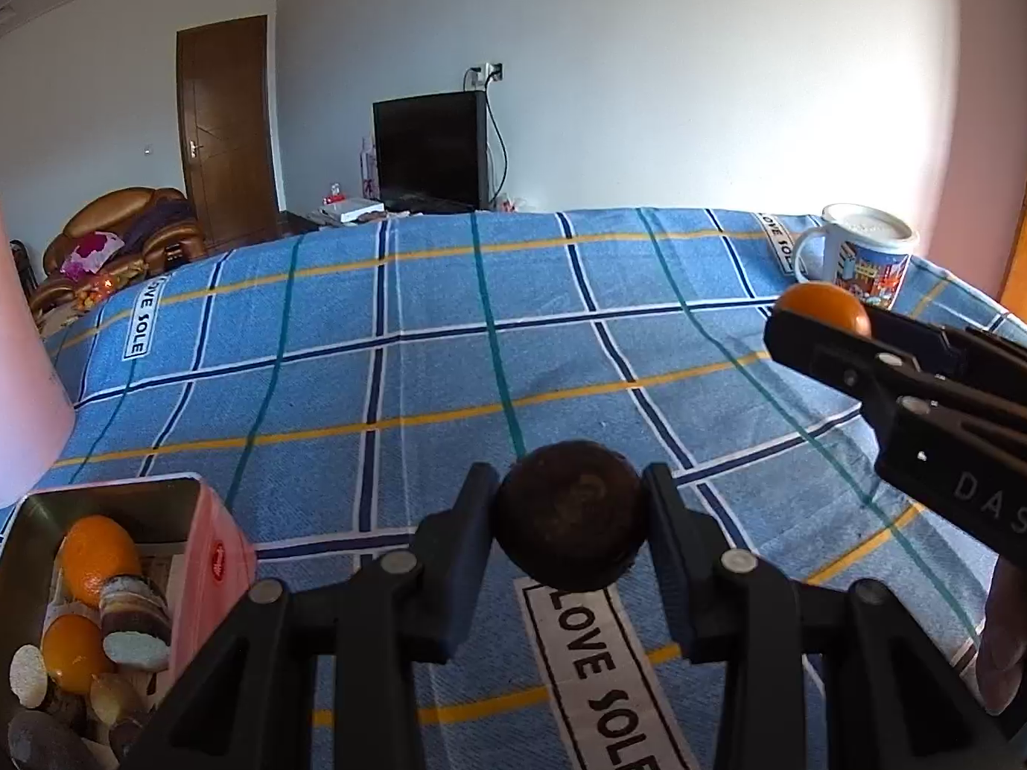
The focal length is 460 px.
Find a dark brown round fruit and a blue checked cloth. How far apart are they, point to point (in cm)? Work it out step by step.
Dark brown round fruit: at (570, 526), depth ≈ 10.0 cm
Blue checked cloth: at (433, 373), depth ≈ 27.6 cm
Gap across the image ≈ 9.0 cm
Depth gap = 27.6 − 10.0 = 17.6 cm
Straight-line distance = √(gap across the image² + depth gap²) = √(9.0² + 17.6²) = 19.8 cm
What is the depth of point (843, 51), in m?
0.742
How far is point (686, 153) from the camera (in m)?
1.153
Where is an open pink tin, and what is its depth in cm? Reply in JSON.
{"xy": [205, 529], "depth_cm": 11.8}
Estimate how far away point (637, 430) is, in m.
0.242
